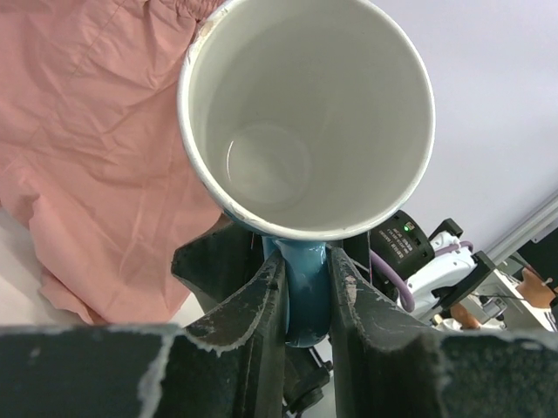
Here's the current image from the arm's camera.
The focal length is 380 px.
What's the depth to point 81,24?
approx. 16.1 in
Point 60,231 is how far from the camera?
approx. 17.9 in
I want to know how far point 346,225 is from the camera.
approx. 4.6 in
Work out how far point 381,54 is from the camera's viewpoint.
approx. 5.3 in
